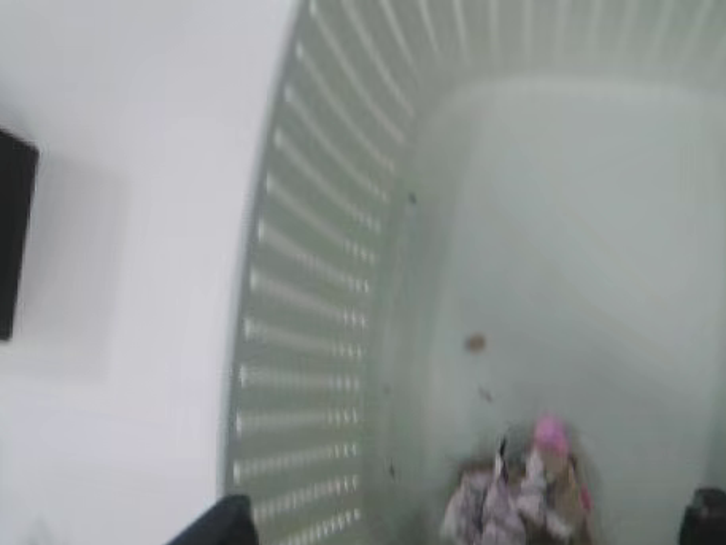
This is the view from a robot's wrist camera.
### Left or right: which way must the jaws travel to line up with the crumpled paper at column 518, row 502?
right

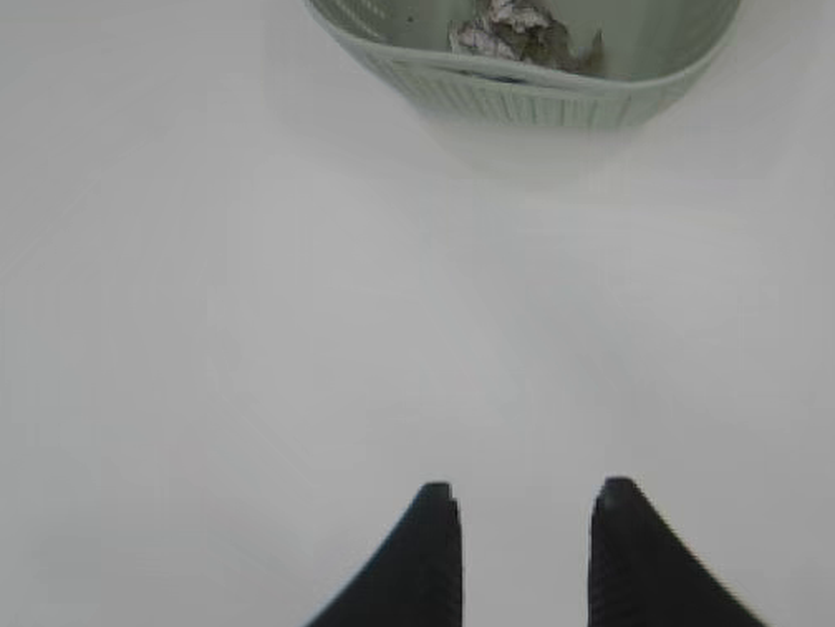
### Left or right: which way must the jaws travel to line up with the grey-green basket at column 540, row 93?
right

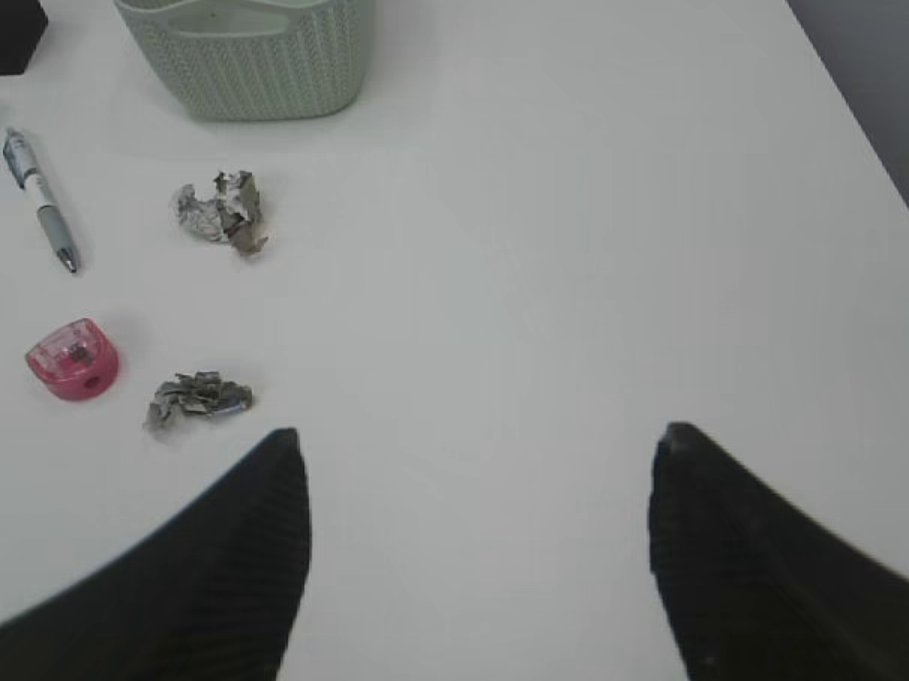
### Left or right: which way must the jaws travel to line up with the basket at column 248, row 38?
left

